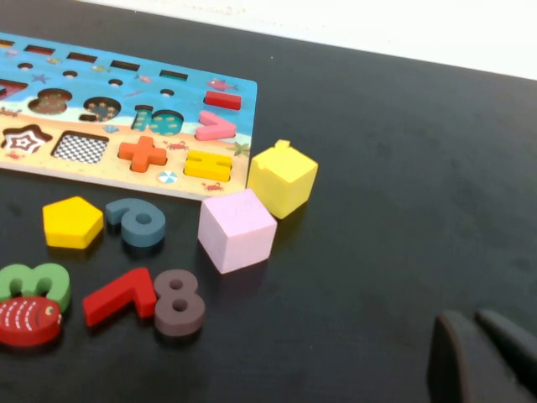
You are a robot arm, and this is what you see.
If this photo were flipped left-to-right, on which side would the flat yellow pentagon appear, left or right?
Right.

If the flat yellow pentagon slid steadily rightward across the picture while the yellow cube seen at column 284, row 177 stayed put, would their side-to-side gap shrink at first?
Yes.

